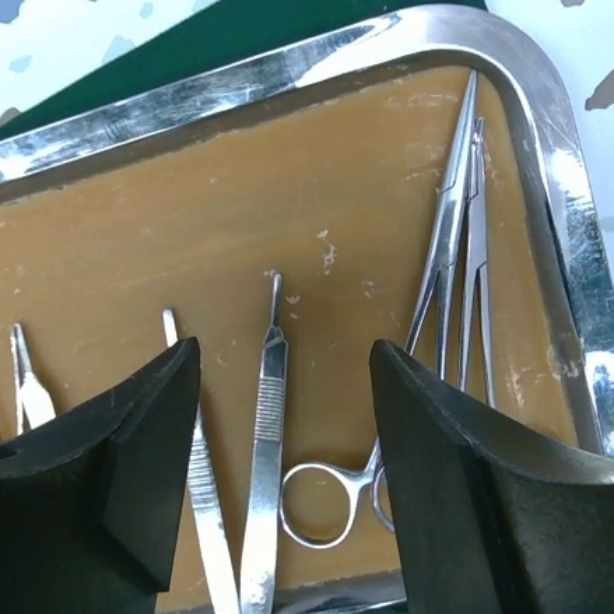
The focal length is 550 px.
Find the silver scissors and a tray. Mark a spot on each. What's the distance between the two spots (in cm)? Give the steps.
Silver scissors: at (438, 279), depth: about 16.9 cm
Tray: at (351, 100), depth: about 16.6 cm
Offset across the image: about 6.0 cm
Depth offset = 16.9 - 16.6 = 0.3 cm
Total distance = sqrt(offset across the image^2 + depth offset^2) = sqrt(6.0^2 + 0.3^2) = 6.0 cm
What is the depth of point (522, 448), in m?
0.08
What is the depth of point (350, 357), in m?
0.18
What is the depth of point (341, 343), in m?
0.18
